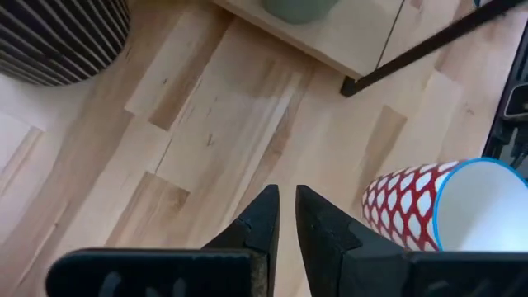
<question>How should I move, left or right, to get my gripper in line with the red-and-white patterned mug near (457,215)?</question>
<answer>right</answer>
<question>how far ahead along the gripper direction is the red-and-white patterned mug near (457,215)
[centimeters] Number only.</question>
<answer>9.5</answer>
